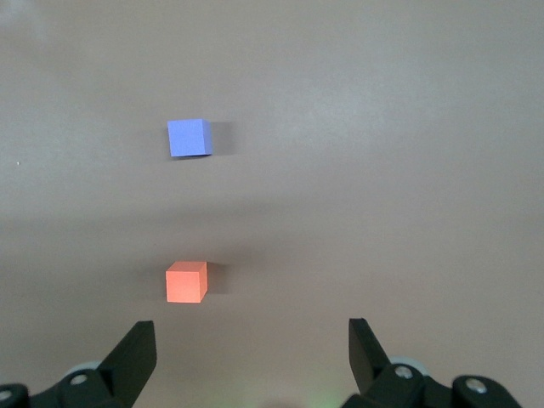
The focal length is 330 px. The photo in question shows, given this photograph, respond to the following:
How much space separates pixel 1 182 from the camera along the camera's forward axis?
638 mm

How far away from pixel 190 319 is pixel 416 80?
0.633 metres

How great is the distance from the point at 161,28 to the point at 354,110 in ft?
1.239

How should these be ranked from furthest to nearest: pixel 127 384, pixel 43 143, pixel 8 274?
pixel 8 274 → pixel 43 143 → pixel 127 384

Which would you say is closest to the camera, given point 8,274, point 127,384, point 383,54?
point 127,384

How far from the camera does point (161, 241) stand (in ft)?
2.129

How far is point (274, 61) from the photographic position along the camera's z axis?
58.9 centimetres

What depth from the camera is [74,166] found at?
62.9cm

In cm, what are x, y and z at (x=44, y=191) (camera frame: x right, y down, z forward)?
(-45.0, -2.7, 63.9)

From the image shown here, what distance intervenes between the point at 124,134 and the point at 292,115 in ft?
1.045

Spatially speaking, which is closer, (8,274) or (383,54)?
(383,54)

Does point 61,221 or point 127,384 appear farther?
point 61,221

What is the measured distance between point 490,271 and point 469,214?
4.91 inches

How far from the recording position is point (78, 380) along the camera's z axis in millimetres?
103

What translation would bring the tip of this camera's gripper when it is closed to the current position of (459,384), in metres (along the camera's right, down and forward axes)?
(0.065, -0.008, -0.069)

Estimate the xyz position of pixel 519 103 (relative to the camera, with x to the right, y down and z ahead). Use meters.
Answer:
(0.443, -0.184, 0.588)

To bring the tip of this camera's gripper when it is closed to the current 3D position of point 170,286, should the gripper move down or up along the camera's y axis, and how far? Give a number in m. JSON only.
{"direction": "down", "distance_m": 0.088}

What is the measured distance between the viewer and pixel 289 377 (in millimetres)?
688

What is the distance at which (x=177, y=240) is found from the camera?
0.648 metres

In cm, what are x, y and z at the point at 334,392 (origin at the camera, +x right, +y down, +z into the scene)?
(12.7, 39.5, 68.9)

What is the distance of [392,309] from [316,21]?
1.851 ft

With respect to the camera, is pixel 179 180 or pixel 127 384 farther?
pixel 179 180

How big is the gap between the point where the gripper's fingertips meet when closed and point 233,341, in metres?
0.565

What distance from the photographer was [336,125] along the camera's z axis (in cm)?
60.4

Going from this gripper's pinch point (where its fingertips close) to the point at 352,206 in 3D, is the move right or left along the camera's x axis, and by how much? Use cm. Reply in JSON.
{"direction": "right", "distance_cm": 16.0}

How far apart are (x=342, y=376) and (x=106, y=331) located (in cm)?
50.2

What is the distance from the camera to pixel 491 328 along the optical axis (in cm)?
65.7
